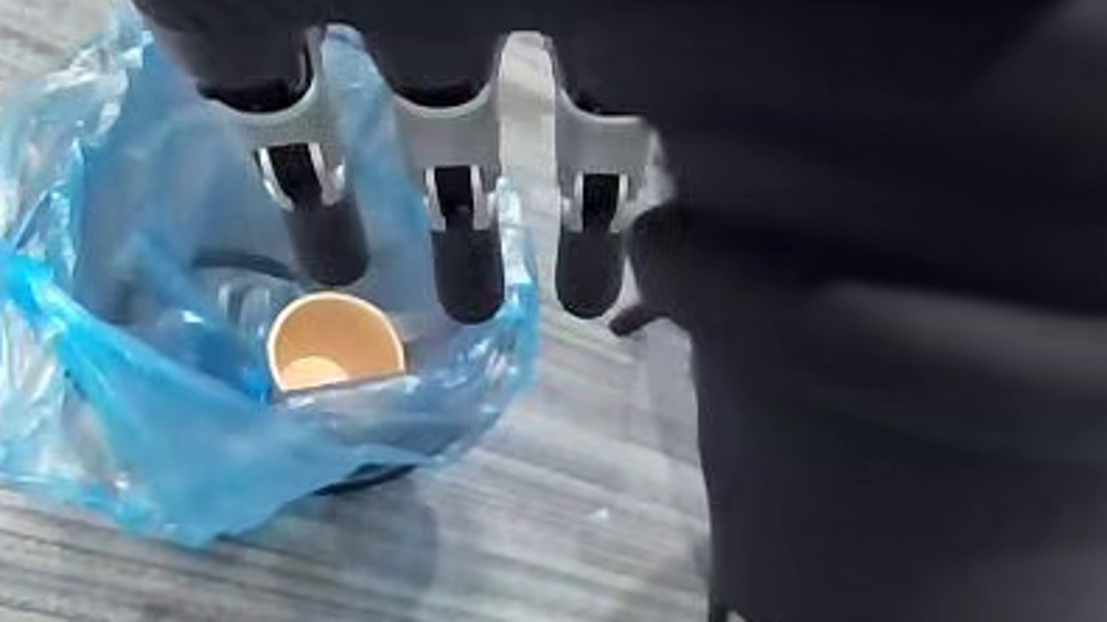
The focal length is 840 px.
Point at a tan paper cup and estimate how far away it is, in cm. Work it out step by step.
Pixel: (332, 334)
Edges: (266, 349), (393, 327)
Size in the image = √((393 − 266)² + (349 − 327)²) = 129 px
Physical size ≈ 7.0 cm
Distance = focal length × physical size ÷ size in the image = 840 × 7.0 ÷ 129 = 45.6 cm
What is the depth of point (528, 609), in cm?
61.3
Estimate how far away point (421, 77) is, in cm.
11.3
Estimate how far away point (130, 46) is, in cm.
33.0
